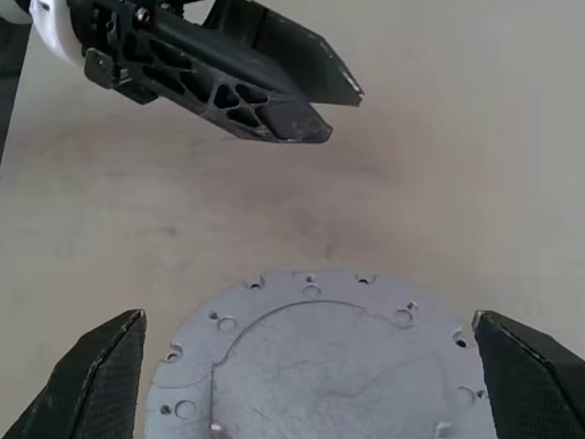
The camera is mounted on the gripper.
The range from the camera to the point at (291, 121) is 169 mm.
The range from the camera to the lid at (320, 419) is 128 mm.
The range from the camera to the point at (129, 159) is 276 mm.
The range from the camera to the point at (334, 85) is 211 mm.
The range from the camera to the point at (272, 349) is 142 mm.
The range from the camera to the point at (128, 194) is 255 mm.
